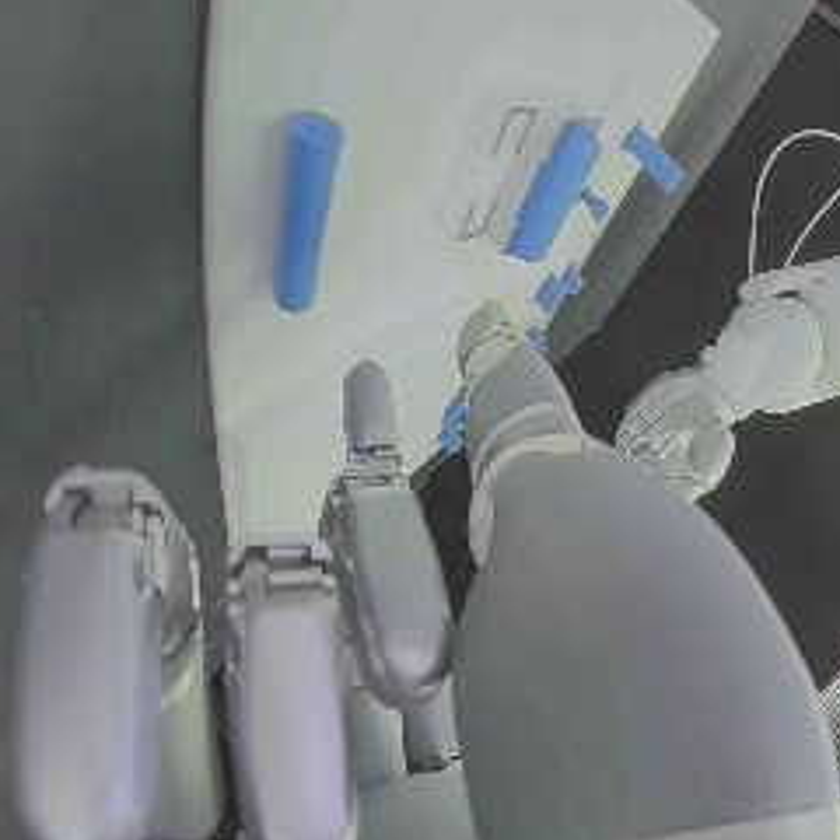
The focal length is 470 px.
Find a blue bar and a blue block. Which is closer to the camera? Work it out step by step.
Blue bar: pixel (313, 141), depth ≈ 10.4 cm
Blue block: pixel (638, 141), depth ≈ 27.3 cm
Compare the depths: 10.4 < 27.3
Closer: blue bar
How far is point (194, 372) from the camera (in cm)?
14.4
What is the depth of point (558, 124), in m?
0.182
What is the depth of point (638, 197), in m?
0.462
